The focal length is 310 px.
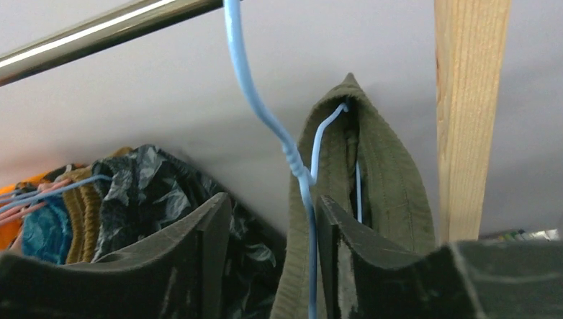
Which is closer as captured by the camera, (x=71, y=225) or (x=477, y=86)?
(x=477, y=86)

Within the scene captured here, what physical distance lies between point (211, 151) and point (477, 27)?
1.283 ft

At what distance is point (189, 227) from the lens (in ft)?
0.32

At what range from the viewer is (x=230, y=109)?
39.2 centimetres

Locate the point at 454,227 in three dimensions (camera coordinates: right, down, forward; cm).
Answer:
(7.4, 2.9, 13.2)

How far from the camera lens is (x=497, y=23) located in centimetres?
7.4

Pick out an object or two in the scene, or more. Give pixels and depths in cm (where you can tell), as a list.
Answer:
- wooden post [471,99]: 9.0 cm
- dark olive-green fabric shorts [392,200]
- thin light-blue wire hanger [246,85]

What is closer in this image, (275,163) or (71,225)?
(71,225)

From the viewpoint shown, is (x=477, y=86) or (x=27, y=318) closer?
(x=27, y=318)

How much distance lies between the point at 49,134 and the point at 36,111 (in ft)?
0.12

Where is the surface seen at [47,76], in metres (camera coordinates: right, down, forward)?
(-0.275, -0.097, 0.367)

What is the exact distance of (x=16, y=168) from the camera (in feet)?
1.53

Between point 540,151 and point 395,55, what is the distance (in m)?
0.26

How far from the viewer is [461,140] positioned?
3.93 inches

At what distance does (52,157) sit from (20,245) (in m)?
0.16

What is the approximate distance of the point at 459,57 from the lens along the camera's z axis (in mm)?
82

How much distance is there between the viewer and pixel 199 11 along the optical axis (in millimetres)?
93

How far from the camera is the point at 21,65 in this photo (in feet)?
0.38
